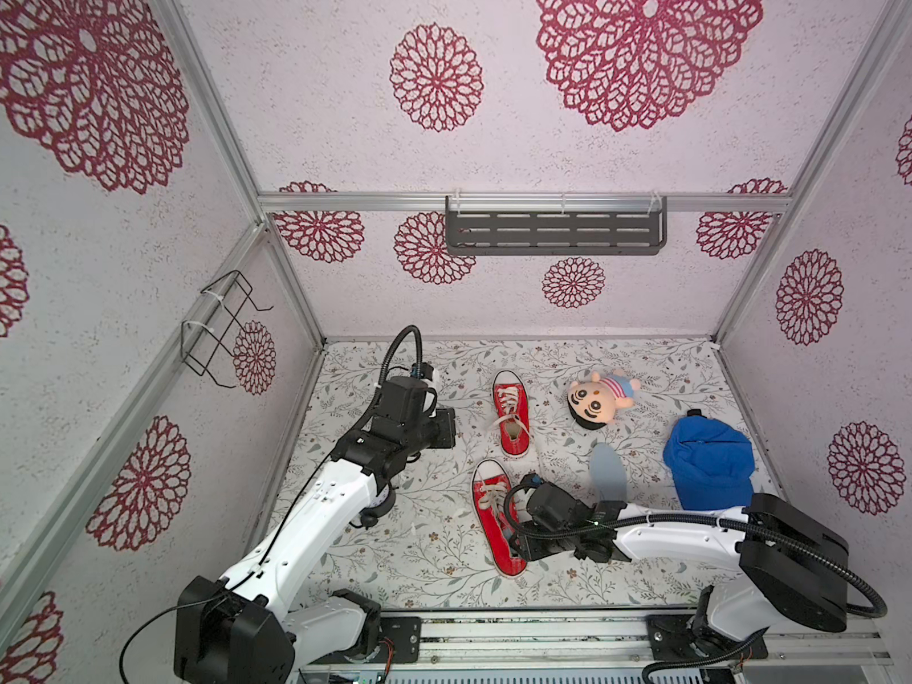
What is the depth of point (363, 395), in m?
1.109
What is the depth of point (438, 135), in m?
0.856
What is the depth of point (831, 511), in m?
0.864
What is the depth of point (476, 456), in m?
0.996
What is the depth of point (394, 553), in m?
0.853
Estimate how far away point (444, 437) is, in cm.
71.5
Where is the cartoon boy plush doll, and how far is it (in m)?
(593, 402), 0.990 m
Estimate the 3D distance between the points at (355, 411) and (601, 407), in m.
0.608
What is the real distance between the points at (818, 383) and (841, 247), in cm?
28.0
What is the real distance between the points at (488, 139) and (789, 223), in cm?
70.7
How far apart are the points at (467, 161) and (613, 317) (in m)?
0.599
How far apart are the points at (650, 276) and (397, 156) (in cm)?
68.7
